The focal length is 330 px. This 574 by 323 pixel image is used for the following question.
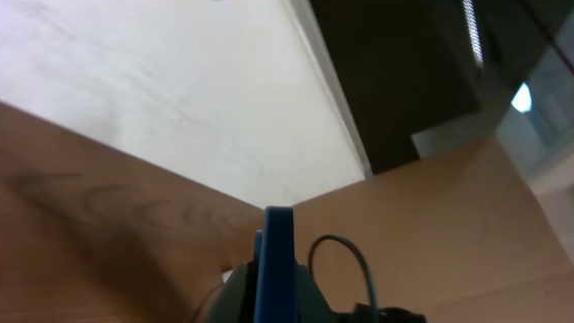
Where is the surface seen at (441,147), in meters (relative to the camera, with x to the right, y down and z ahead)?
(0.495, -0.044, 1.078)

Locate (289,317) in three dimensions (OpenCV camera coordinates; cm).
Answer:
(0.0, 3.0, 6.4)

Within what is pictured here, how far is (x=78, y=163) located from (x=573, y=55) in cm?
365.0

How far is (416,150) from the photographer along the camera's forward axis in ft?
3.45

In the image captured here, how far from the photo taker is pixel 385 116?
32.03 inches

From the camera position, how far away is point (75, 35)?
345 mm

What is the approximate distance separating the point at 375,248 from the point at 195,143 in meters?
0.68

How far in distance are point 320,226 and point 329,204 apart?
0.257 ft

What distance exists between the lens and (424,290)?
94.4 centimetres

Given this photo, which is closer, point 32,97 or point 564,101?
point 32,97

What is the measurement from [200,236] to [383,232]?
0.58 metres

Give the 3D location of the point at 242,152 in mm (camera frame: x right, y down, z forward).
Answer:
(-95, -18, 703)

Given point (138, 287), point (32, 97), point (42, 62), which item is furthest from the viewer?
point (138, 287)

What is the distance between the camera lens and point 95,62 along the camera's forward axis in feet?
1.26

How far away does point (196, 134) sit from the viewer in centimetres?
58.8

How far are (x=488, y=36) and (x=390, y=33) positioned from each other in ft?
0.74

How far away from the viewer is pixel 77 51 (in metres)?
0.36

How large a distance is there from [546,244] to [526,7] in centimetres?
60.9

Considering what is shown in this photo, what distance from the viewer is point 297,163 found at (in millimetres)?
831

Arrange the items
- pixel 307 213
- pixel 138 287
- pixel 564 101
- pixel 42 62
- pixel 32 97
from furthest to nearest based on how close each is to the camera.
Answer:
pixel 564 101 > pixel 307 213 > pixel 138 287 > pixel 32 97 > pixel 42 62

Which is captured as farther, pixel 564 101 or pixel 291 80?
pixel 564 101

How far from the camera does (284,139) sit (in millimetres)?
697
